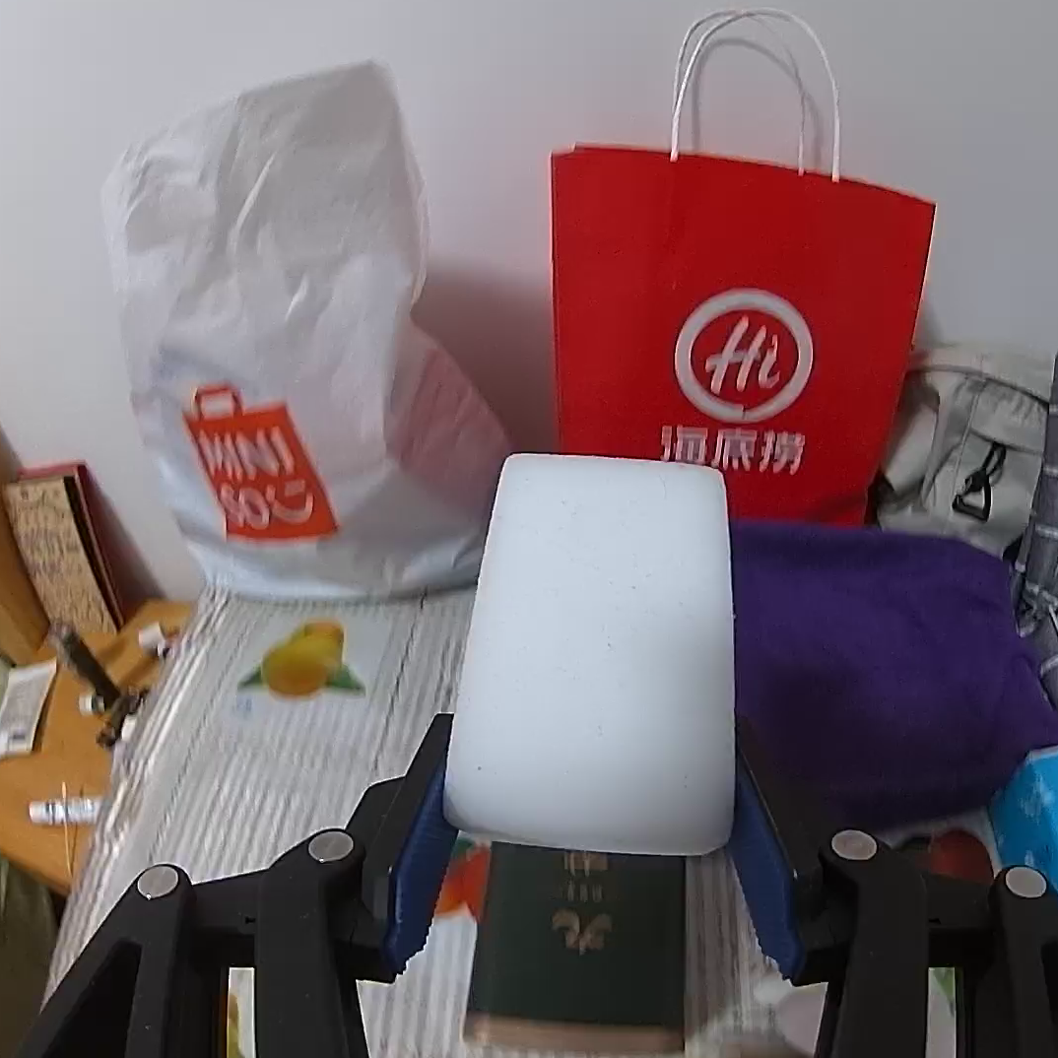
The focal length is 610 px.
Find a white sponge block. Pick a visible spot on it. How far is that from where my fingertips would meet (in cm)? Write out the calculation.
Where the fingertips would meet: pixel (589, 734), depth ≈ 13.1 cm
White sponge block: pixel (597, 716), depth ≈ 10.0 cm
Ahead = object depth - fingertip depth = 10.0 - 13.1 = -3.1 cm
Right of the fingertips ≈ 0.1 cm
Down from the fingertips ≈ -1.1 cm
Straight-line distance = √(ahead² + right² + down²) = √((-3.1)² + 0.1² + (-1.1)²) = 3.3 cm
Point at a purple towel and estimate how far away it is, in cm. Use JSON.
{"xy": [887, 676], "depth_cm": 35.6}
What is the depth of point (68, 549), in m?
0.518
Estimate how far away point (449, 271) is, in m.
0.411
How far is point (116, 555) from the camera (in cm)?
58.6
